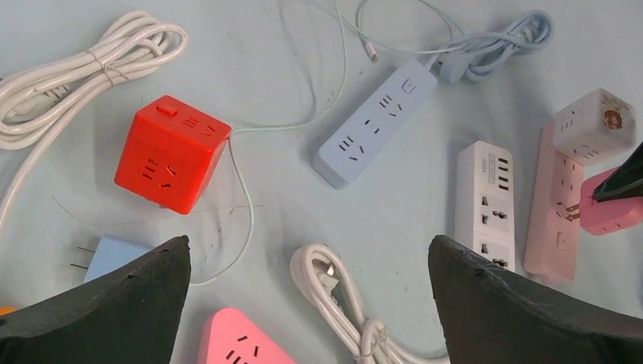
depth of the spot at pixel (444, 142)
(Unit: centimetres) 46.6 centimetres.
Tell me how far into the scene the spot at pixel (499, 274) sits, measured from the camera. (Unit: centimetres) 10.3 centimetres.
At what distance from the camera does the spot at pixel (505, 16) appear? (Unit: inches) 22.9 inches.
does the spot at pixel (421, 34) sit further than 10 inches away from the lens Yes.
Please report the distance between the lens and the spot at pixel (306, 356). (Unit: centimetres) 33.6 centimetres.
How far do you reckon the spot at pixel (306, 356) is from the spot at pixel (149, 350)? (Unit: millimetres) 249 millimetres.
